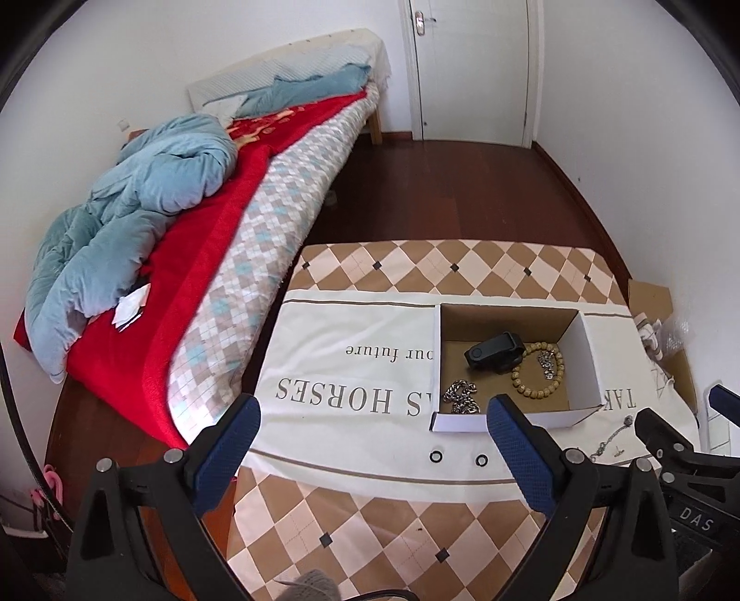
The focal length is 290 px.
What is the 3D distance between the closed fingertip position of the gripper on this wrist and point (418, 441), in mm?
188

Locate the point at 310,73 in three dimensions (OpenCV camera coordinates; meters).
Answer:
(-0.417, -1.619, 1.362)

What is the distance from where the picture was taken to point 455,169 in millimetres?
1508

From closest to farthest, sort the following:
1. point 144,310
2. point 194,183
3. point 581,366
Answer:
point 581,366, point 144,310, point 194,183

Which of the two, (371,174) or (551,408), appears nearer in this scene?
(551,408)

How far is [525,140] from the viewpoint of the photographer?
164.7 cm

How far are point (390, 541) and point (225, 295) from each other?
1.391ft

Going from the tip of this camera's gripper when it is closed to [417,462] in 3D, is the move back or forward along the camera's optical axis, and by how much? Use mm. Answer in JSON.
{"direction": "forward", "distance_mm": 137}

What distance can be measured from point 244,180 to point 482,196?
1.167 m

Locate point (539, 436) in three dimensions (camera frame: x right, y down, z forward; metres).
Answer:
(0.055, 0.040, 0.075)

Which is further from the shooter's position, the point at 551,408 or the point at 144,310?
the point at 144,310

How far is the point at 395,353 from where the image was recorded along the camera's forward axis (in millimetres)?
349

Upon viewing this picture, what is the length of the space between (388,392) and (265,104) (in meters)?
1.872

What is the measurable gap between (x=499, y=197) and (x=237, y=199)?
4.185ft

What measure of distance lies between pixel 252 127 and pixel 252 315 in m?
1.295

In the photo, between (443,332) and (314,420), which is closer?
(314,420)

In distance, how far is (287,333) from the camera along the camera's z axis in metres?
0.387

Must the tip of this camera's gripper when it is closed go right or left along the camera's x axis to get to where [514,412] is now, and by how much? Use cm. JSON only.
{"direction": "right", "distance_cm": 5.2}

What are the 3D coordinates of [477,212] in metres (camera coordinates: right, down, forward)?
(0.501, -0.482, 1.228)

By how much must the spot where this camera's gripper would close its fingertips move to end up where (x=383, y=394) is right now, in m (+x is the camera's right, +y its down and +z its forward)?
(0.013, 0.058, 0.188)

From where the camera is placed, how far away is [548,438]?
0.238ft

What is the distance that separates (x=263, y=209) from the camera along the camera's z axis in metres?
0.565

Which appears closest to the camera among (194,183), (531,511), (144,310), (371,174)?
(531,511)

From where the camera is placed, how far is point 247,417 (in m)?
0.096

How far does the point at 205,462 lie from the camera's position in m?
0.064

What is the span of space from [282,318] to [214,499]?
35.4cm

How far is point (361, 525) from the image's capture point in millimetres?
232
